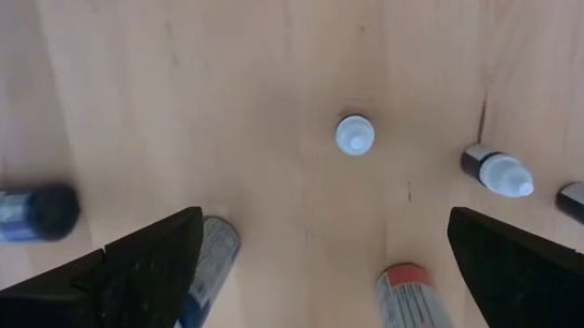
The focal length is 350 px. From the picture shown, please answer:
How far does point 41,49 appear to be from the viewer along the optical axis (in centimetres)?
20.4

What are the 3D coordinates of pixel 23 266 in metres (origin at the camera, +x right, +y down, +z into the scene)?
(-0.187, 0.071, 0.241)

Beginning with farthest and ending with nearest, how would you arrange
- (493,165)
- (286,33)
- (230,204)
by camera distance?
(230,204) > (286,33) > (493,165)

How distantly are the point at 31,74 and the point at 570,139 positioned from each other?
31.2 centimetres

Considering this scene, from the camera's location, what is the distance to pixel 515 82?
181 millimetres

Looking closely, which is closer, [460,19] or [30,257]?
[460,19]

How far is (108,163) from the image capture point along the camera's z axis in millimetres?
219

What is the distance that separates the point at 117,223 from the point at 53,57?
10.8cm

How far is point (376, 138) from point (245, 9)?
10.1 centimetres

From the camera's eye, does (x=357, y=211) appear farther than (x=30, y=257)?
No

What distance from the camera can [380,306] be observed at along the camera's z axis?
19.7cm

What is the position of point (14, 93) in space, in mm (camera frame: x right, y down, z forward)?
(-170, -43, 213)

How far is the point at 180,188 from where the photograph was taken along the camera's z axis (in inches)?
8.55

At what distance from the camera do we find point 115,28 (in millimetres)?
197

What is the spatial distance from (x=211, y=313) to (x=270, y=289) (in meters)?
0.05

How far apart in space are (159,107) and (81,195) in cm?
8.1

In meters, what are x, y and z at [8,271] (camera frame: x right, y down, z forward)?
(-0.199, 0.075, 0.244)

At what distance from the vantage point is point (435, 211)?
0.661ft

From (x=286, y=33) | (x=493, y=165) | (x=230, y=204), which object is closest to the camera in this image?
(x=493, y=165)

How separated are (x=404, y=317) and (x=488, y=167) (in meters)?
0.08

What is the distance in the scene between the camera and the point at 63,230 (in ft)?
0.72

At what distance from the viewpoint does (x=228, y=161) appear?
20.9 centimetres
